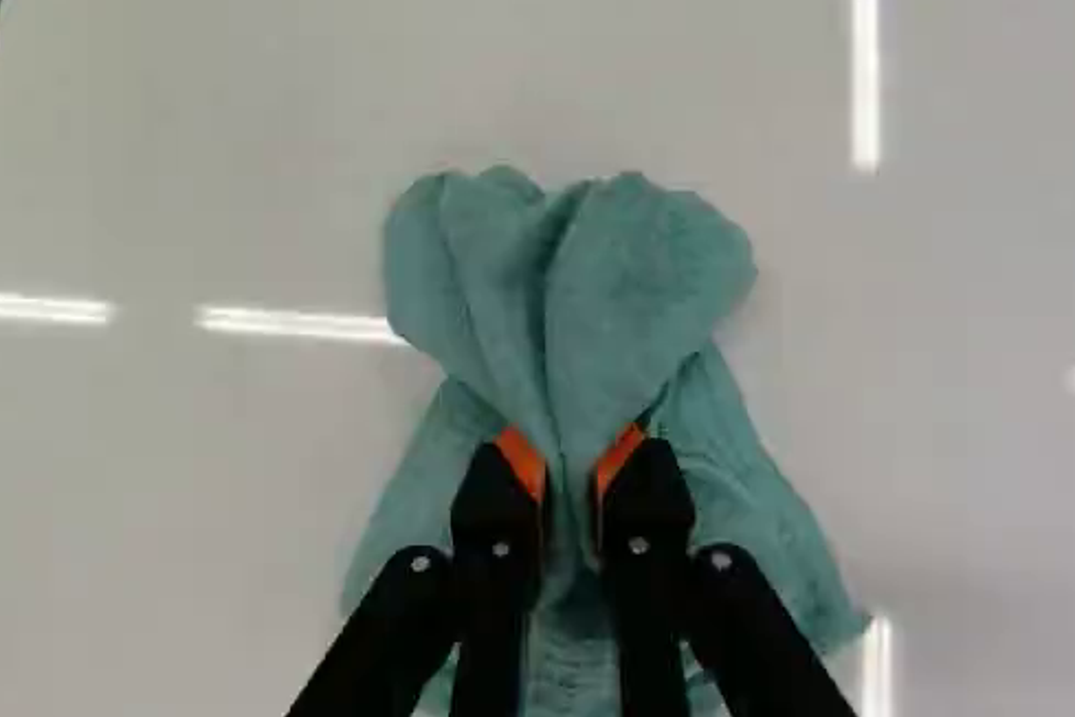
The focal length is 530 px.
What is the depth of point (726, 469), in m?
0.194
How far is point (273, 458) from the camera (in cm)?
20.8
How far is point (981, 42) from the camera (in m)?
0.236
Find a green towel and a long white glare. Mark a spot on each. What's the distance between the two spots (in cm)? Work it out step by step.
Green towel: pixel (568, 306), depth ≈ 18.4 cm
Long white glare: pixel (216, 317), depth ≈ 21.6 cm
Difference across the image ≈ 14.6 cm
Depth difference = 21.6 − 18.4 = 3.2 cm
Distance = √(difference across the image² + depth difference²) = √(14.6² + 3.2²) = 14.9 cm
